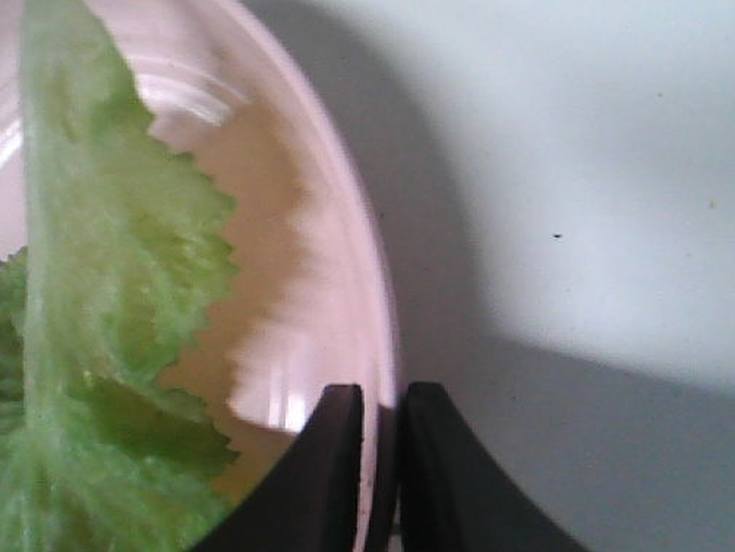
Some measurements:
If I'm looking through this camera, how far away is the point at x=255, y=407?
6.3 inches
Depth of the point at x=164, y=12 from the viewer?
6.4 inches
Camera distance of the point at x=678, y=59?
5.8 inches
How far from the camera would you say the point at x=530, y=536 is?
3.0 inches
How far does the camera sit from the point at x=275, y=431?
6.0 inches
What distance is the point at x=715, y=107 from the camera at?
5.6 inches
